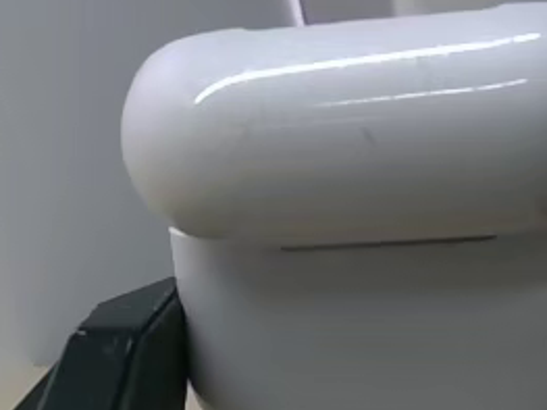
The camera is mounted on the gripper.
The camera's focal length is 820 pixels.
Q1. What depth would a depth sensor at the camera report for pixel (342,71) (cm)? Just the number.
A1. 7.6

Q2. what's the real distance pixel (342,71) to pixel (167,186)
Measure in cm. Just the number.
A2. 2.0

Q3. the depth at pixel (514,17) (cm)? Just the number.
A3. 7.6

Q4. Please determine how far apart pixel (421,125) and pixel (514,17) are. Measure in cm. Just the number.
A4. 1.5

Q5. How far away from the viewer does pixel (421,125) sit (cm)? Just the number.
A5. 7.3

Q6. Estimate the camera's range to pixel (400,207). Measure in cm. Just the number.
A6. 7.6

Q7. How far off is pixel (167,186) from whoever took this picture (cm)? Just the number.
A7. 7.9

